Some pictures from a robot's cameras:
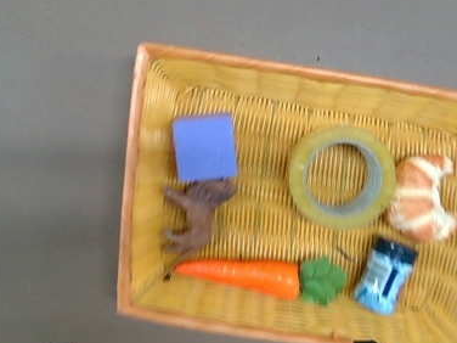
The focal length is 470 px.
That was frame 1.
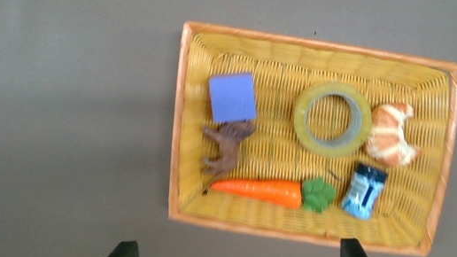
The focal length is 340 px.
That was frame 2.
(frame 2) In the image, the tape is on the right.
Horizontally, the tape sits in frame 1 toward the right.
